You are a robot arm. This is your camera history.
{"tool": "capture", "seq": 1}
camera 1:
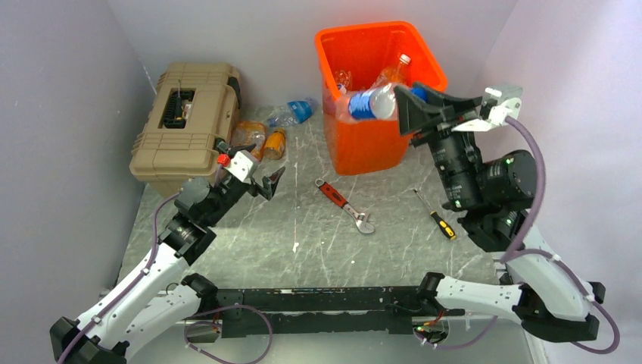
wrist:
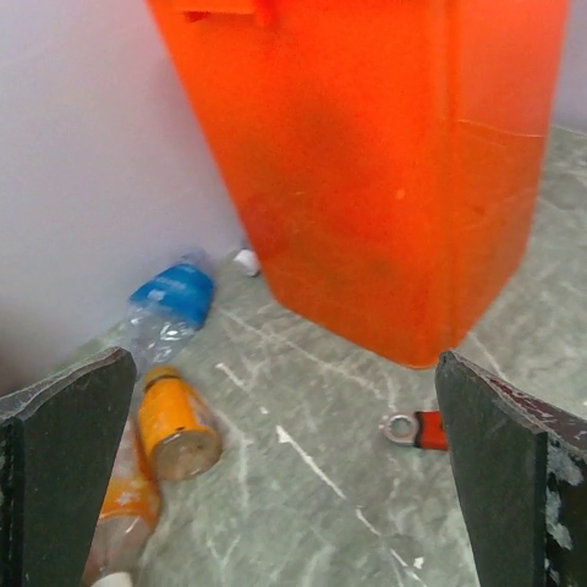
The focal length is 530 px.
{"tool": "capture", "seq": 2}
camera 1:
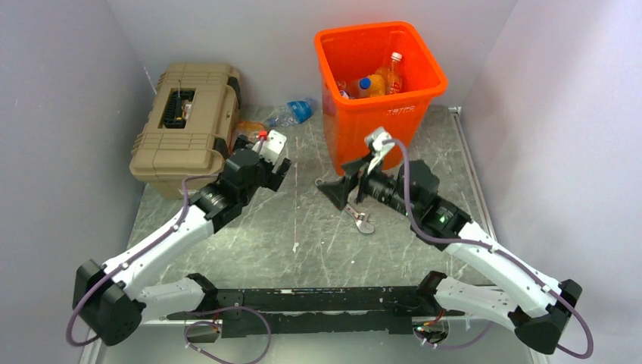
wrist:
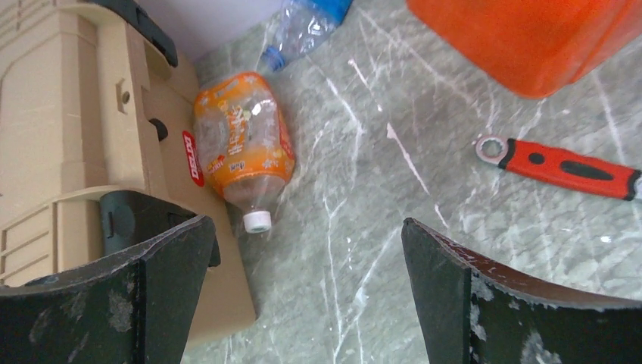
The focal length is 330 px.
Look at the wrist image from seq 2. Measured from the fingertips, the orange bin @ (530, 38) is 271 millimeters away.
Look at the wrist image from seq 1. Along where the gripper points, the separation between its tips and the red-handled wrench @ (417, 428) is 122 millimeters.
